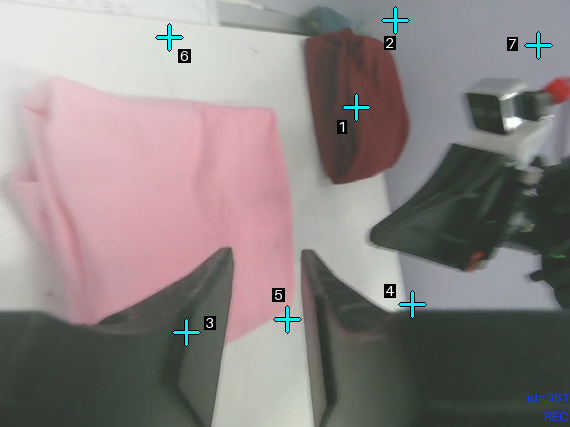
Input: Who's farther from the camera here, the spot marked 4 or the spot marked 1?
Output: spot marked 4
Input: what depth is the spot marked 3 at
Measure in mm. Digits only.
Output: 81
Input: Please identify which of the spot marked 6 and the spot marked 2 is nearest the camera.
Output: spot marked 6
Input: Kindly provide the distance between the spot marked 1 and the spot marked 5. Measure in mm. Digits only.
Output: 276
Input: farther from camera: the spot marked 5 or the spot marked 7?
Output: spot marked 7
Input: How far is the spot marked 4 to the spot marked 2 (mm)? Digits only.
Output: 596
